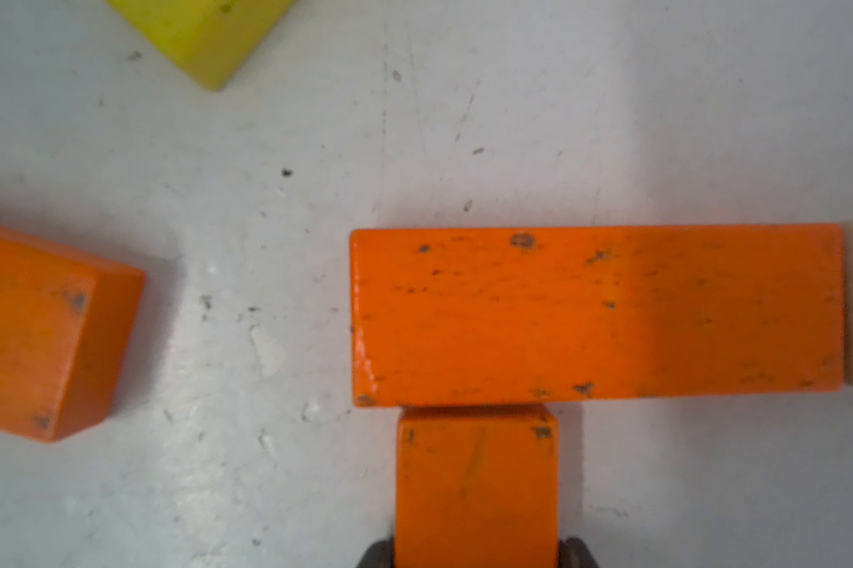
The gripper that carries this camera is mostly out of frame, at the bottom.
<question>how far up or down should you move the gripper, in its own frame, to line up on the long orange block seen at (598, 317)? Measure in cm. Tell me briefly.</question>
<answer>Move the gripper 4.6 cm up.</answer>
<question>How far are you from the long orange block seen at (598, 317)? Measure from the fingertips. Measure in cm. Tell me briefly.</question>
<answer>approx 5.2 cm</answer>
